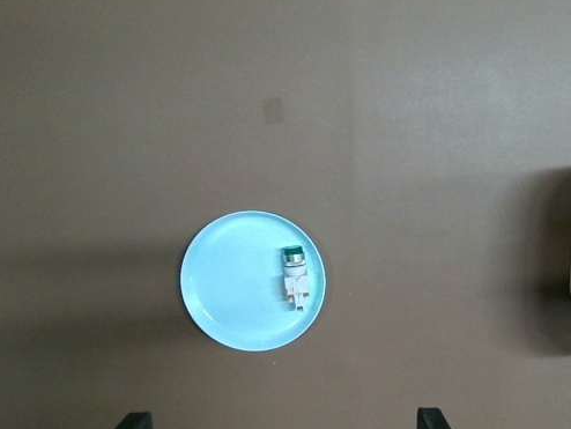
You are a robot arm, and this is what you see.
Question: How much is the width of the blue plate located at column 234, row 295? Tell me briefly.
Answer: Approximately 18.2 centimetres.

